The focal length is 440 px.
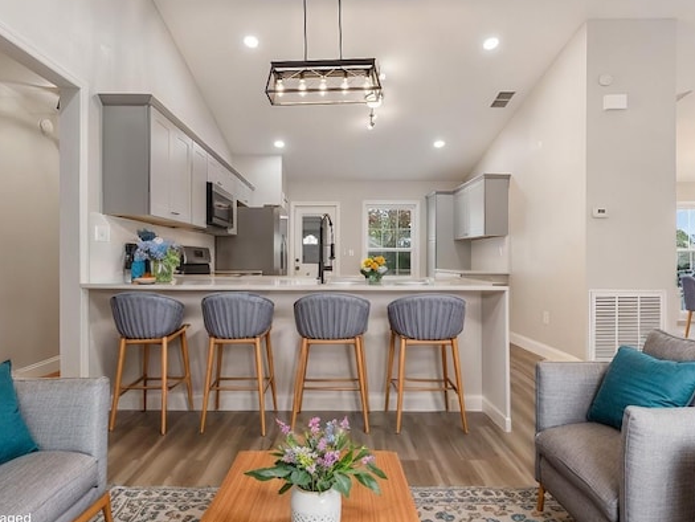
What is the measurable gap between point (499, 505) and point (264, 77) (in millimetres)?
4722

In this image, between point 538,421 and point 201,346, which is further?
point 201,346

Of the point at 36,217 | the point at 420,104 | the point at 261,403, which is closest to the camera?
the point at 261,403

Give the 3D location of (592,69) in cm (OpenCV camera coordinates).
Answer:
(225, -176, 412)

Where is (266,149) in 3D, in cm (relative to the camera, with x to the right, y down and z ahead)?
(-124, -171, 665)

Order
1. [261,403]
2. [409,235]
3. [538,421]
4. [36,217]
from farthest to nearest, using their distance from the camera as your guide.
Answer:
[409,235]
[36,217]
[261,403]
[538,421]

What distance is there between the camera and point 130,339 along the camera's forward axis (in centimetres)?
273

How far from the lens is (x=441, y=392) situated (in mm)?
3209

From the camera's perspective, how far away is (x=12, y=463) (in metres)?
1.36

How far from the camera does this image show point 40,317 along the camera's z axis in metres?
4.11

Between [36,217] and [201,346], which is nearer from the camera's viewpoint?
[201,346]

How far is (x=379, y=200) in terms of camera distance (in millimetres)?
8052

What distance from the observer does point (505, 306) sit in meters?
2.90

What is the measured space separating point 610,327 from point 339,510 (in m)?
3.91

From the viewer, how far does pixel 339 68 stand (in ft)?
9.47

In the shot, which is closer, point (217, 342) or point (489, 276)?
point (217, 342)

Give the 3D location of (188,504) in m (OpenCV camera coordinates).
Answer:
(-0.70, 1.07, 1.90)

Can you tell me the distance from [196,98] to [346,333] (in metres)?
3.79

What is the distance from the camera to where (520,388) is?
3714 millimetres

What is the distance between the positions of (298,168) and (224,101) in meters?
2.20

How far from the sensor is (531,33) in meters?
4.38

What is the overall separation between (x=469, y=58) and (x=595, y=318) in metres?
2.96

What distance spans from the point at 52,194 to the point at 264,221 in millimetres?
2415
